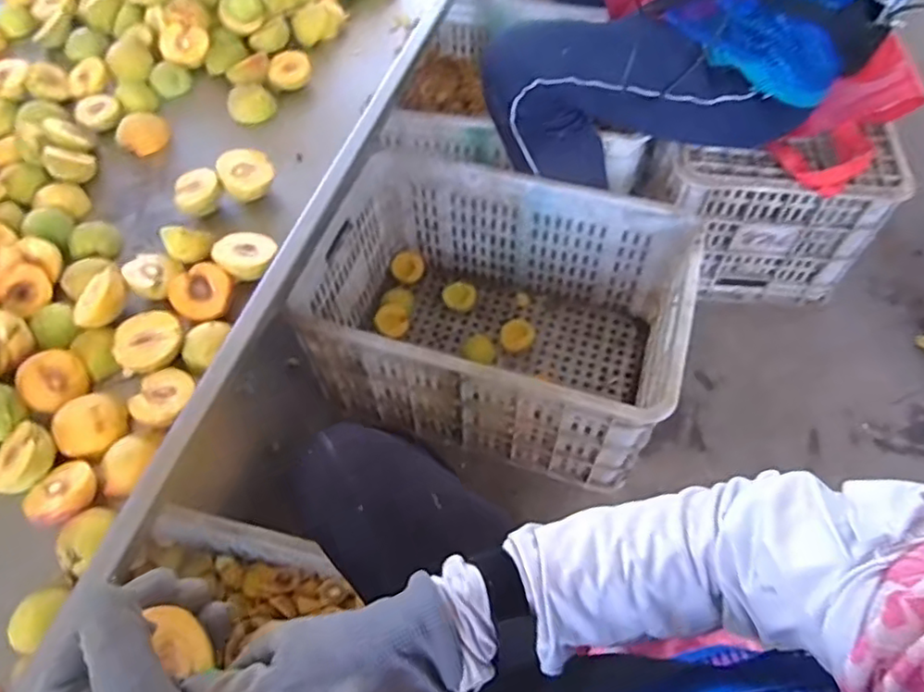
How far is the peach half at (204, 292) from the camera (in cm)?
66.2
